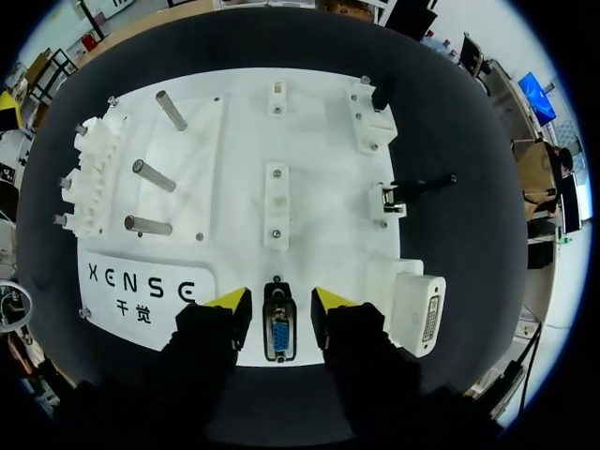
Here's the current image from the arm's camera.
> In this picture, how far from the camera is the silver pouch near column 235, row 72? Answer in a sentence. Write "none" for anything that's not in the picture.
none
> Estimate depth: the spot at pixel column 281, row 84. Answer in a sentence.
It's about 134 mm away.
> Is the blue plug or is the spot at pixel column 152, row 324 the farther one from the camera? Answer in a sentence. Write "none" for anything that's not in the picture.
The spot at pixel column 152, row 324, it's more distant.
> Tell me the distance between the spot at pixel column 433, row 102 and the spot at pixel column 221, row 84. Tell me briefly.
253 mm or so.
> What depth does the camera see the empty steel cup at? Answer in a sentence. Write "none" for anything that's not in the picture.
none
